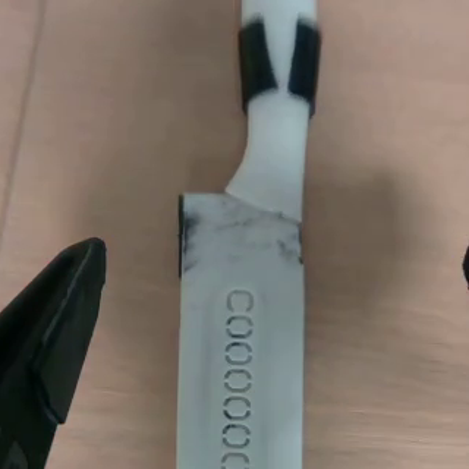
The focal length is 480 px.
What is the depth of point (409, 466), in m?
0.181
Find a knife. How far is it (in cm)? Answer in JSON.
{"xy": [252, 396], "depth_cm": 15.9}
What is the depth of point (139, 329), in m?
0.187
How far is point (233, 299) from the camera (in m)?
0.163
